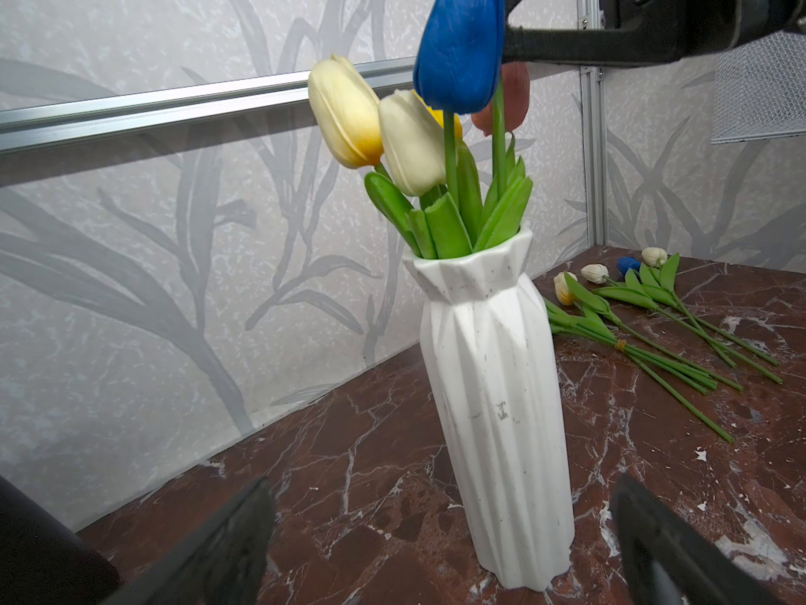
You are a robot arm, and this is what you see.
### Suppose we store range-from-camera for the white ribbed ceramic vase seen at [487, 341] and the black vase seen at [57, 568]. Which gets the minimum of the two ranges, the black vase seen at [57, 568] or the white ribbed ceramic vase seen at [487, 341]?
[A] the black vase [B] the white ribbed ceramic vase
B

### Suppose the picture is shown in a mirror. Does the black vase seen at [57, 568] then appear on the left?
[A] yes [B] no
B

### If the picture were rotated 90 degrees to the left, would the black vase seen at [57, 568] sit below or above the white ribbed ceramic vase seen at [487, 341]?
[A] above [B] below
B

